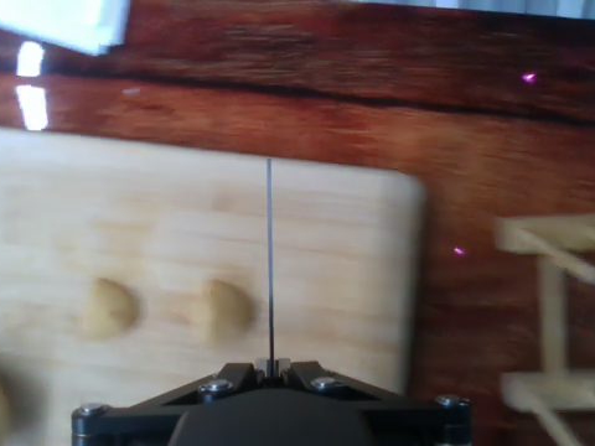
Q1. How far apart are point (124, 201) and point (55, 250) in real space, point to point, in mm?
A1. It comes to 58 mm.

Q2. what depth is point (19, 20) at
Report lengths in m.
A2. Roughly 0.356 m.

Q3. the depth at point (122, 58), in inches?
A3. I'd say 14.2 in.

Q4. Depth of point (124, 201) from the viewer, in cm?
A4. It's about 36.0 cm away.

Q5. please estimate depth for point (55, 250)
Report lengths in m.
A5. Somewhere near 0.367 m.

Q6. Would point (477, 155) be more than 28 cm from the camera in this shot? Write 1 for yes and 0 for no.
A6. 1

